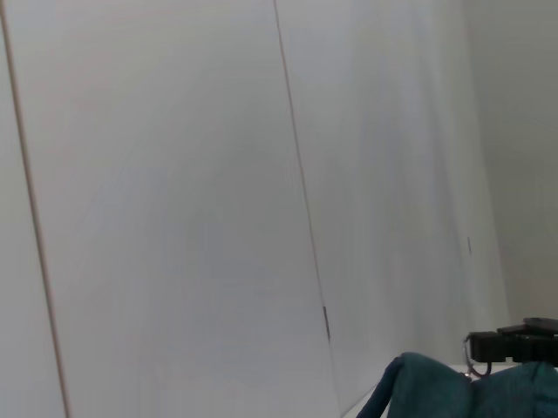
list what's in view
white panels, teal fabric, black object

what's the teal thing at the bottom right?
some draped or bunched fabric

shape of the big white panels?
tall flat rectangles

Which is at a greater distance from the camera, the spot at (235, 294) or the spot at (390, 58)?
the spot at (390, 58)

